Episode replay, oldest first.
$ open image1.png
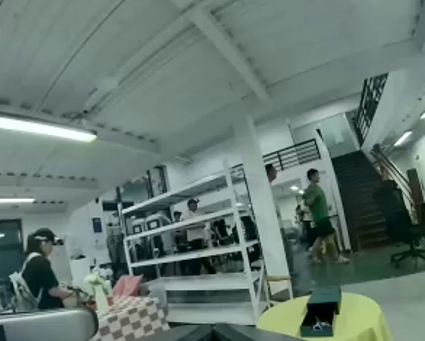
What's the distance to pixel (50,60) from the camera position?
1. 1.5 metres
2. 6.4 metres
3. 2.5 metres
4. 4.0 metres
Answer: 1
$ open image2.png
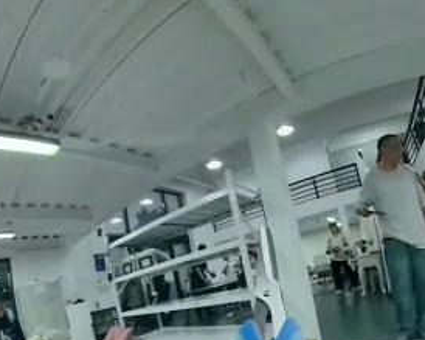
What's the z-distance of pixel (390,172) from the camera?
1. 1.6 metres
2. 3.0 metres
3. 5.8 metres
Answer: 1
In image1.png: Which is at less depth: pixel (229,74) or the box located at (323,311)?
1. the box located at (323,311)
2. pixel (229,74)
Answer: 1
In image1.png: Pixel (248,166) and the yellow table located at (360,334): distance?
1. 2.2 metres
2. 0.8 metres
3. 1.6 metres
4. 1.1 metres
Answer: 1
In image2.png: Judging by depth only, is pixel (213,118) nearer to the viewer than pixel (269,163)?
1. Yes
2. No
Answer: 2
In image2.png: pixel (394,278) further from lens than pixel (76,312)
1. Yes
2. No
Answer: 2
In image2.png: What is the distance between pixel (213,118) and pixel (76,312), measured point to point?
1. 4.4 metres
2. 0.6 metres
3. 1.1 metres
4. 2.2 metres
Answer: 1
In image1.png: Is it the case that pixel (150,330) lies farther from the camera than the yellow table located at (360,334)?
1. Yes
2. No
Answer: 1
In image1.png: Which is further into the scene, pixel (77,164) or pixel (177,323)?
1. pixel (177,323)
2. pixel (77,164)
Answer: 2
